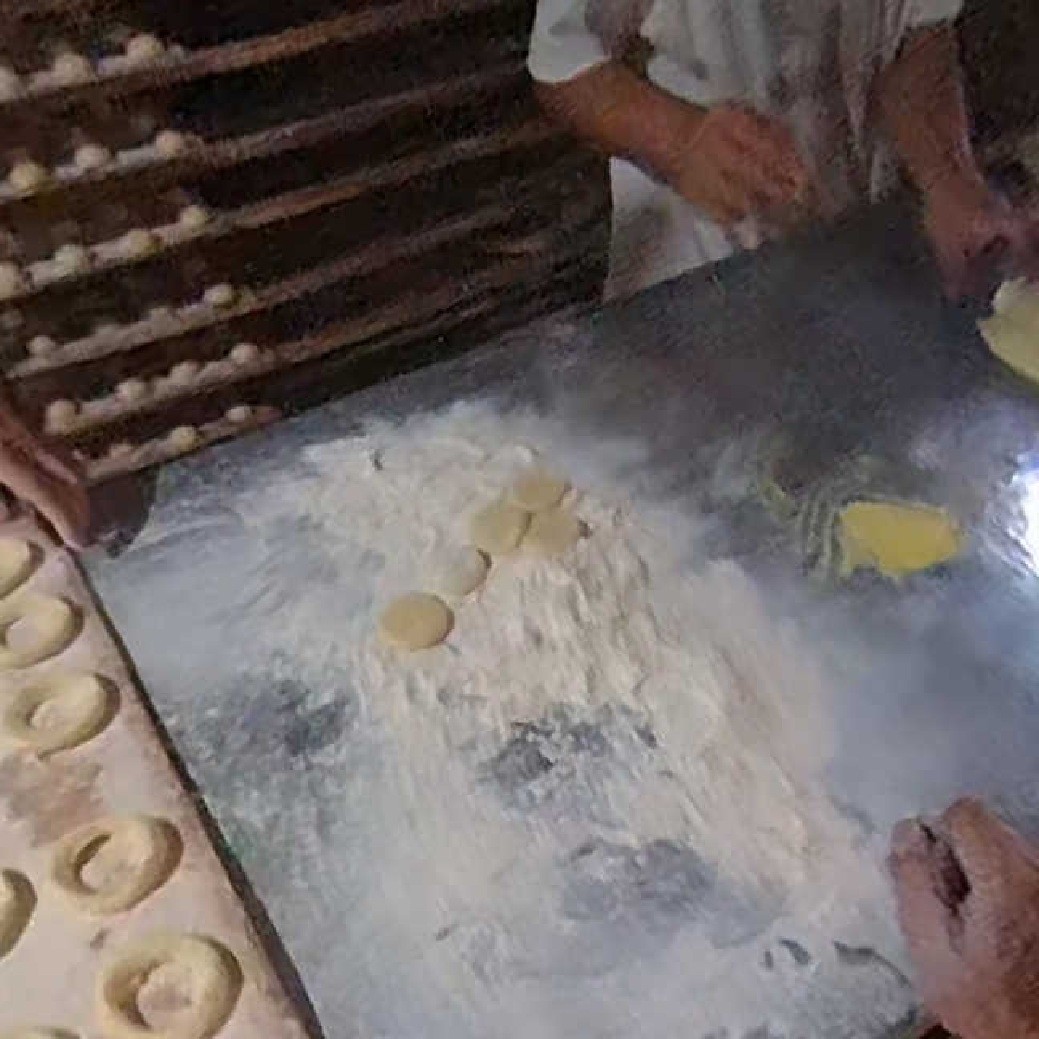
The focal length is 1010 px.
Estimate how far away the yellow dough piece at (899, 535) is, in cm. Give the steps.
Edges: (838, 535), (961, 544)
Physical size ≈ 8.9 cm
Apparent size = √((961 - 838)² + (544 - 535)²) = 123 px
Depth = focal length × physical size / apparent size = 1010 × 8.9 / 123 = 73.1 cm
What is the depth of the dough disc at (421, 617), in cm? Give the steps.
Edges: (380, 621), (454, 621)
Physical size ≈ 5.1 cm
Apparent size = 454 - 380 = 74 px
Depth = focal length × physical size / apparent size = 1010 × 5.1 / 74 = 69.6 cm
